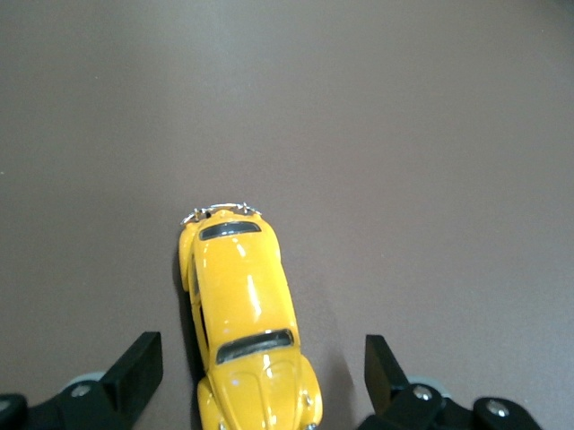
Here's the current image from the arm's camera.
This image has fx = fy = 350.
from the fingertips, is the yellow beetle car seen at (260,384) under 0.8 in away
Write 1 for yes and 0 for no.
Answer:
0
